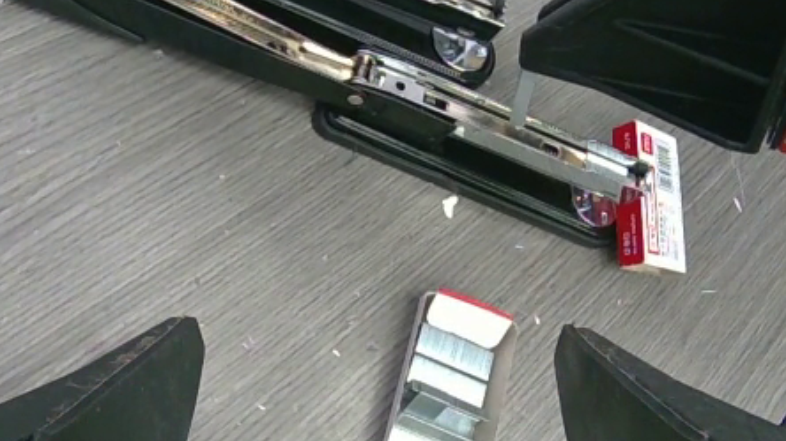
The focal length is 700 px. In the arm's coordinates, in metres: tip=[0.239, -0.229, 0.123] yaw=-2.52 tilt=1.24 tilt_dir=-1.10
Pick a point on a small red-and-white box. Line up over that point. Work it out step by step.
Small red-and-white box: at (652, 213)
Where the gripper would land: (253, 394)
Error right in the image ~ 0.172 m
Error up in the image ~ 0.089 m
Image right, in the arm's axes = (cos(yaw), sin(yaw)) = (cos(-2.52), sin(-2.52)) = (-0.813, -0.582)
Image up, in the arm's axes = (-sin(yaw), cos(yaw)) = (0.582, -0.813)
Move = error right * image right + error up * image up = 0.172 * (-0.813, -0.582) + 0.089 * (0.582, -0.813) = (-0.088, -0.172) m
Goal = tip + move = (0.239, -0.229) + (-0.088, -0.172) = (0.151, -0.401) m
Length of the move = sqrt((-0.088)**2 + (-0.172)**2) = 0.193 m
Already lined up (within 0.02 m)? 0.193 >= 0.02, so no
